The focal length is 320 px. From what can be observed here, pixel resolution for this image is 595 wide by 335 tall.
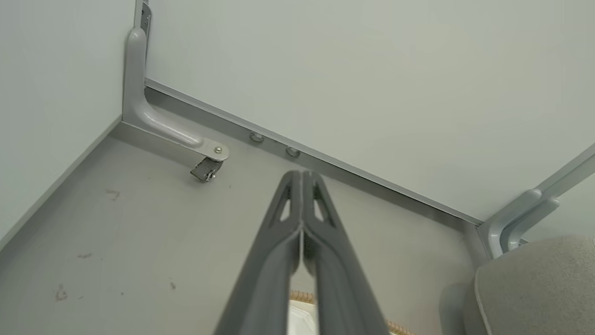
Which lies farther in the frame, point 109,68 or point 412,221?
point 412,221

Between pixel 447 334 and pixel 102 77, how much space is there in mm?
802

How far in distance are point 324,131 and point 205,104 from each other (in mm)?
279

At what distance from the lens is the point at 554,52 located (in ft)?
1.819

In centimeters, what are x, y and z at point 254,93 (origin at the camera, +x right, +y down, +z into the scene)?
(-9.1, -16.0, 67.1)

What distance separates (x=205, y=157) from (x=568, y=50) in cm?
70.9

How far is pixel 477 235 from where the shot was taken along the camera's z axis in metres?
0.890

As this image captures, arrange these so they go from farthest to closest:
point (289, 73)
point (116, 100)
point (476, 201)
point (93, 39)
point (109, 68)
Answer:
point (476, 201), point (289, 73), point (116, 100), point (109, 68), point (93, 39)

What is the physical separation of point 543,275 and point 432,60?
416 millimetres

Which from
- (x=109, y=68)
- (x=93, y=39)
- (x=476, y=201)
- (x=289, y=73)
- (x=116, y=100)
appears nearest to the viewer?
(x=93, y=39)

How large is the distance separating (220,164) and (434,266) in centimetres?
57.2

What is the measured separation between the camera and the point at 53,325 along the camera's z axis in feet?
1.314

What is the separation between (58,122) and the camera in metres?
0.386

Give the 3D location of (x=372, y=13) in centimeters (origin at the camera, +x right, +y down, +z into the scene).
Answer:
(13.2, -27.1, 54.4)

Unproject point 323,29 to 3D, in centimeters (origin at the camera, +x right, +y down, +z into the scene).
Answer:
(4.8, -25.3, 56.9)

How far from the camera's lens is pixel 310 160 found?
85.6cm

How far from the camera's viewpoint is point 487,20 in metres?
0.532

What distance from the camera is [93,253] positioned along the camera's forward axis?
18.91 inches

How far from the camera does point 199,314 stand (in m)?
0.488

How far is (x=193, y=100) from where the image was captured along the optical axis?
27.51 inches

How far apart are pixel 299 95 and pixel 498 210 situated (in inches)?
24.26

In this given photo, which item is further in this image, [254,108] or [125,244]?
[254,108]

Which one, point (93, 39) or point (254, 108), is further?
point (254, 108)
